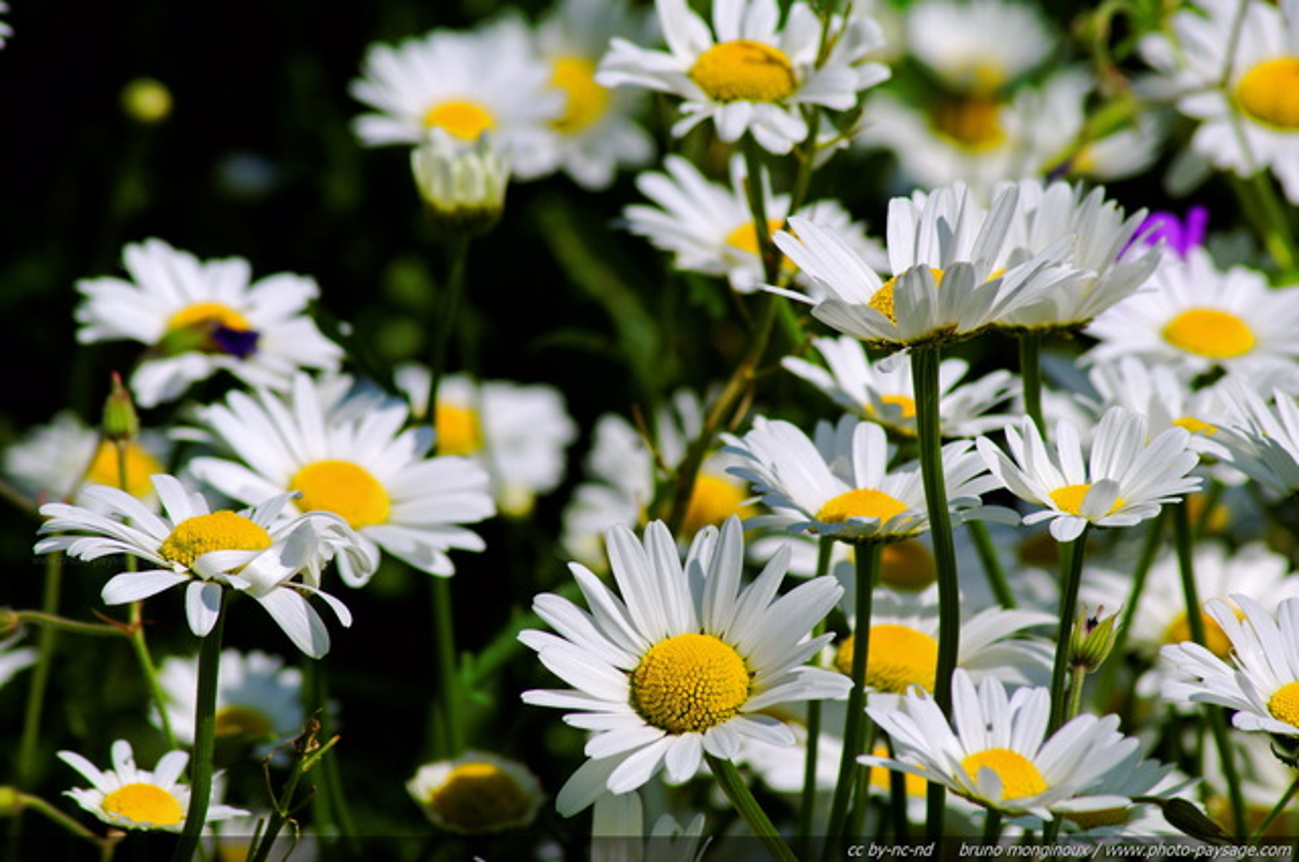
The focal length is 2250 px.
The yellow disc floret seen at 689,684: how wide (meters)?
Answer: About 0.015 m across.
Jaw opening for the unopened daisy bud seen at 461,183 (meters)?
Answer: About 0.015 m across.
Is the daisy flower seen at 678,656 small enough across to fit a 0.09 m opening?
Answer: Yes
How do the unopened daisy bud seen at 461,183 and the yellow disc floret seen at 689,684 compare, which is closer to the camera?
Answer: The yellow disc floret is closer to the camera.
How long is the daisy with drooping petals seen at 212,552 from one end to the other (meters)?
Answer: Maybe 0.043 m.
